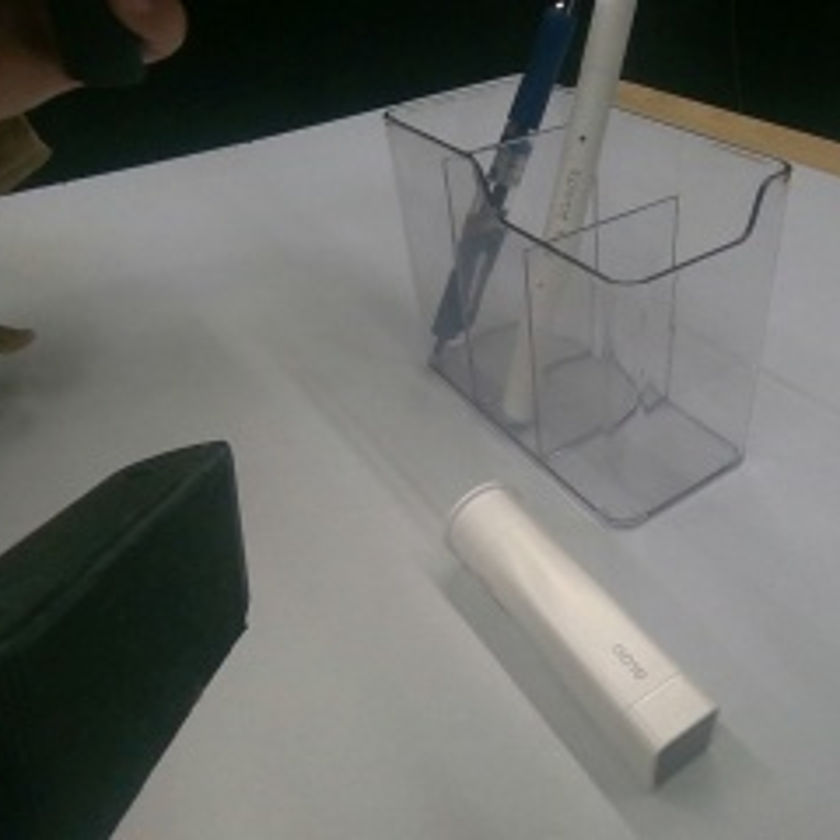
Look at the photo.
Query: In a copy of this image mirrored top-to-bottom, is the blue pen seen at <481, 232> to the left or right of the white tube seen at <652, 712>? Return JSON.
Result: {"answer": "left"}
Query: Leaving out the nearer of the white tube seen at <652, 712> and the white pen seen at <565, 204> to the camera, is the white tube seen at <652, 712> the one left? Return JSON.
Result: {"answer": "no"}
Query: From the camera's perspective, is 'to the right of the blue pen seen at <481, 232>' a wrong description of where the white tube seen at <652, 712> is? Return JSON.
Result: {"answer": "no"}
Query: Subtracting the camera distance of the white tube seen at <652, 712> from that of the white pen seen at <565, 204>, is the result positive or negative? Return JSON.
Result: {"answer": "positive"}
